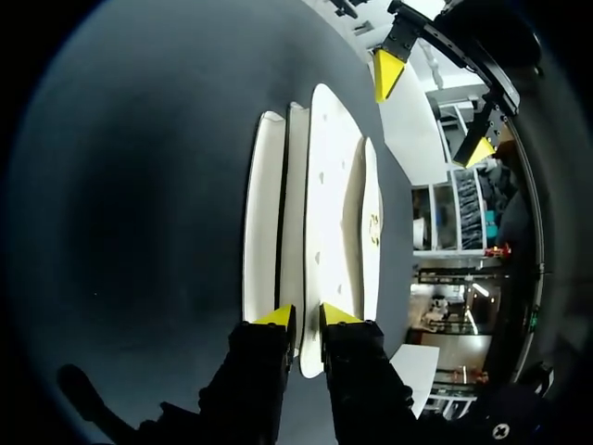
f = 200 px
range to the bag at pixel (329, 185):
12 centimeters.
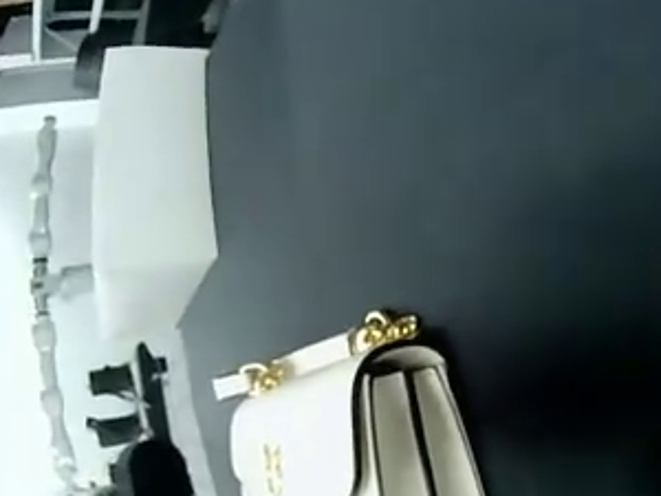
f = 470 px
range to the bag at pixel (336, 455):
17 centimeters.
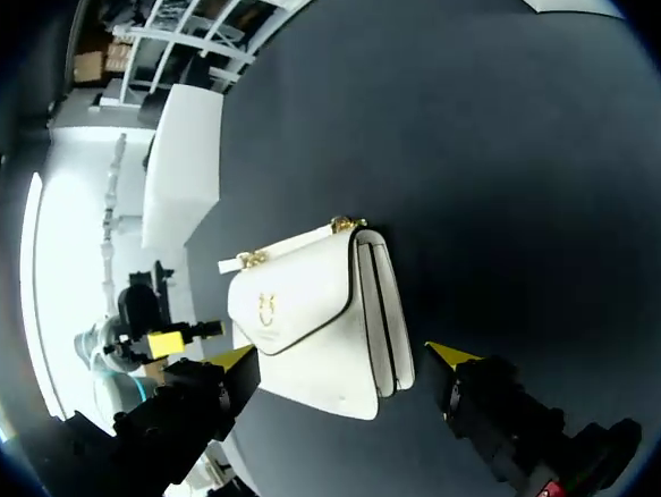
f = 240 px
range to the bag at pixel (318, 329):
16 centimeters.
